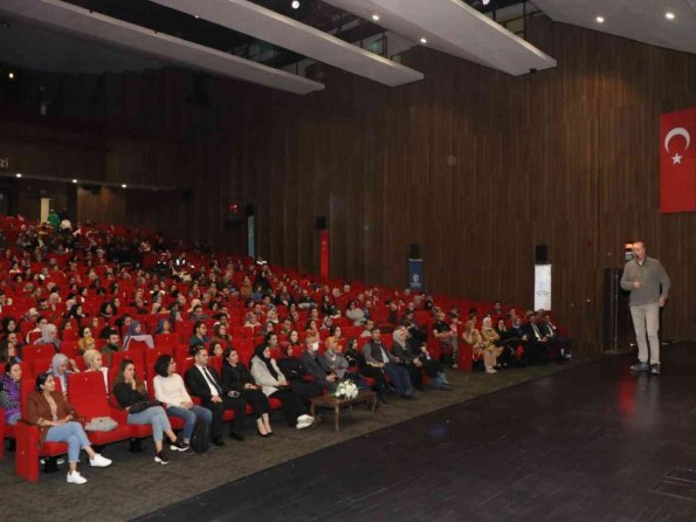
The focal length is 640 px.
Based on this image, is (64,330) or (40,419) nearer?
(40,419)

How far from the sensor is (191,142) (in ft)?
67.8

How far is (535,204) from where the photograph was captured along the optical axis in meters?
13.0

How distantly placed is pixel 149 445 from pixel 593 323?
9.10 metres

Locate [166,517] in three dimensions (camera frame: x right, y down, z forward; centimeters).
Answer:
(-106, 151, 381)

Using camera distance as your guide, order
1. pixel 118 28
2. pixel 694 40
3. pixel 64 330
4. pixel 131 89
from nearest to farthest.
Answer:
pixel 64 330 < pixel 694 40 < pixel 118 28 < pixel 131 89

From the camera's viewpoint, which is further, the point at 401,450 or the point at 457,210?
the point at 457,210

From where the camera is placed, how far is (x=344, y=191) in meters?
16.6

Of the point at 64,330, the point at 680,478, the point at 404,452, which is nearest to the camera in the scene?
the point at 680,478

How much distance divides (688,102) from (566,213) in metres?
2.87

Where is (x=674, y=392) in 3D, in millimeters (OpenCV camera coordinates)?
(3414, 1377, 6642)

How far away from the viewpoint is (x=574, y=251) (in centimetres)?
1238

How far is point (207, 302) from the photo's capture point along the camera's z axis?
10.6 metres

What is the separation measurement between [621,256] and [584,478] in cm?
838

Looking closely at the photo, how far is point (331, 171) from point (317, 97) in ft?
6.77

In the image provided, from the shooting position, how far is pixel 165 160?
20.3 meters

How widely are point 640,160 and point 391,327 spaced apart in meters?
5.63

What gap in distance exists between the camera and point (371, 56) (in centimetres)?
1354

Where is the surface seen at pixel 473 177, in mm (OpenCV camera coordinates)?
(2744, -1833, 14026)

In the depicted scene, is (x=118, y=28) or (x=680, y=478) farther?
(x=118, y=28)

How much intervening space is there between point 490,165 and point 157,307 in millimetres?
7760

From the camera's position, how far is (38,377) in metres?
5.05

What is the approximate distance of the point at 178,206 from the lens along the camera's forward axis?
21233mm
